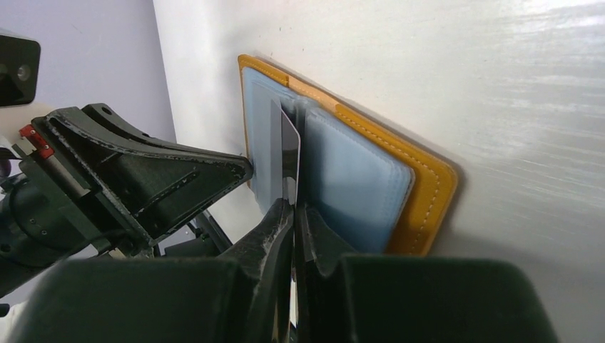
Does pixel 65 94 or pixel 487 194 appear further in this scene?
pixel 65 94

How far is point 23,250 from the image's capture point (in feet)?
0.642

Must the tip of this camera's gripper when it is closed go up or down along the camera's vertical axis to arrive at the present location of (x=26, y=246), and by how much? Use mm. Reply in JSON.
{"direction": "down", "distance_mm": 30}

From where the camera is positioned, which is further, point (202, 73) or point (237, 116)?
point (202, 73)

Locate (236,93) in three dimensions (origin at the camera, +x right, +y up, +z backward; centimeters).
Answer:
(-5.1, 6.1, -24.6)

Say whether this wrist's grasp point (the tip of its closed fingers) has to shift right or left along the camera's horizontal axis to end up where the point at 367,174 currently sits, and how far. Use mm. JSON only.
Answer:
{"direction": "right", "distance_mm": 27}

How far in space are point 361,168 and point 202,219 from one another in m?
0.400

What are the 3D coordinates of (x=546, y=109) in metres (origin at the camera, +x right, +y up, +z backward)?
(0.056, 0.014, -0.069)

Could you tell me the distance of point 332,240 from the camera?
0.093 meters

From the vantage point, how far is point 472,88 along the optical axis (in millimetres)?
82

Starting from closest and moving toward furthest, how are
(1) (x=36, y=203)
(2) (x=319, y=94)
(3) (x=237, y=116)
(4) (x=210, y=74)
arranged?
(2) (x=319, y=94) < (1) (x=36, y=203) < (3) (x=237, y=116) < (4) (x=210, y=74)

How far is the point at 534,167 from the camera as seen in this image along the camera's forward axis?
0.239 ft

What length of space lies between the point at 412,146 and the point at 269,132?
0.305 ft

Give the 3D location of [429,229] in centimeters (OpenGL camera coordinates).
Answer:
(4.1, -1.9, -9.8)

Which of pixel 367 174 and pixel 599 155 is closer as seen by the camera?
pixel 599 155

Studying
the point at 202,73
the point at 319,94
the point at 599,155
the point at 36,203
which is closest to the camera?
the point at 599,155

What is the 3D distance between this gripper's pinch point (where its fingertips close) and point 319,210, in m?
0.013

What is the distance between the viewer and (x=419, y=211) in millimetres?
99

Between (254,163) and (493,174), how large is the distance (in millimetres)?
154

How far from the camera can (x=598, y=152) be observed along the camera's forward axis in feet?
0.204

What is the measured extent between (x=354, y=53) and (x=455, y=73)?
0.044 meters

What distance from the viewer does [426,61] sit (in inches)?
3.65

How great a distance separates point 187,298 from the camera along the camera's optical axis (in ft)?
0.104

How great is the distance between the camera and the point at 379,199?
107 millimetres

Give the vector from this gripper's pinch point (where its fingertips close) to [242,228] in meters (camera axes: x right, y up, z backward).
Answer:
(-0.054, -0.039, -0.156)

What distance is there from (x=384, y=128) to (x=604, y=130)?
6.1 cm

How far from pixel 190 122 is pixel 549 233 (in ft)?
1.413
